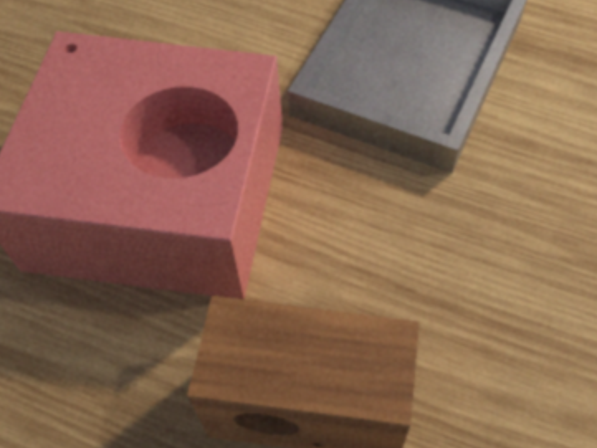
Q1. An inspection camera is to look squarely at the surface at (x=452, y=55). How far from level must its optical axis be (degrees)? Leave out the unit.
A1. 90

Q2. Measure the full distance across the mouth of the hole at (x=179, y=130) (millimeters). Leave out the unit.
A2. 40

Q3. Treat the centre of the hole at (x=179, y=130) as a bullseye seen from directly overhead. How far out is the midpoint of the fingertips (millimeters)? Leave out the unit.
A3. 163

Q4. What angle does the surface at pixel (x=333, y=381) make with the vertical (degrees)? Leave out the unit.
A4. 90

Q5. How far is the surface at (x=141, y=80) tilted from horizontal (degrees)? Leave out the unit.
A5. 0

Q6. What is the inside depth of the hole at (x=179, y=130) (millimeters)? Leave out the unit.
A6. 20

